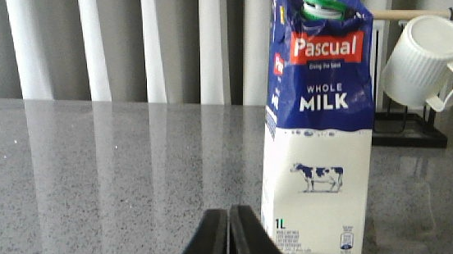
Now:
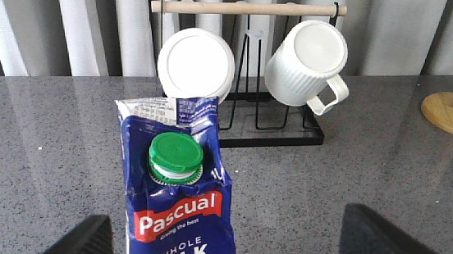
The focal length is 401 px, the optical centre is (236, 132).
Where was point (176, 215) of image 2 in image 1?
[323, 51]
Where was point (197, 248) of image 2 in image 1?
[338, 95]
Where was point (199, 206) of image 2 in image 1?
[341, 50]
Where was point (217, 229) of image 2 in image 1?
[356, 79]
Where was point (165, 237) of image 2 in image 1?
[313, 68]
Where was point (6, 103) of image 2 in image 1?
[149, 115]
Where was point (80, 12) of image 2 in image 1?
[215, 46]
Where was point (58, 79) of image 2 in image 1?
[190, 105]
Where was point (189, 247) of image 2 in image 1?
[331, 92]
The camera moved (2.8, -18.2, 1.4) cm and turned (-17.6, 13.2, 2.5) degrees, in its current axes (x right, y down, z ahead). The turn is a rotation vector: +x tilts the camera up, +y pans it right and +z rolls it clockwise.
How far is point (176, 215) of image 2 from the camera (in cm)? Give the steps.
In image 1: (323, 51)
Lens distortion: small
Corrected for the turn = (323, 51) rotated by (17.6, -13.2, -2.5) degrees = (226, -89)
Disparity in y = -89 - 215 = -304 px
Pixels from centre = -89 - 132 = -221 px
Depth = (focal length * move down - pixels from centre * move ahead) / disparity = (401 * (-18.2) - (-221) * 1.4) / (-304) = (-7298.2 - (-309.4)) / (-304) = -6988.8 / (-304) = 23.0 cm
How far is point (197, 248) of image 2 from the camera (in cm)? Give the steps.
In image 1: (338, 95)
Lens distortion: small
Corrected for the turn = (338, 95) rotated by (17.6, -13.2, -2.5) degrees = (242, -37)
Disparity in y = -37 - 248 = -285 px
Pixels from centre = -37 - 132 = -169 px
Depth = (focal length * move down - pixels from centre * move ahead) / disparity = (401 * (-18.2) - (-169) * 1.4) / (-285) = (-7298.2 - (-236.6)) / (-285) = -7061.6 / (-285) = 24.8 cm
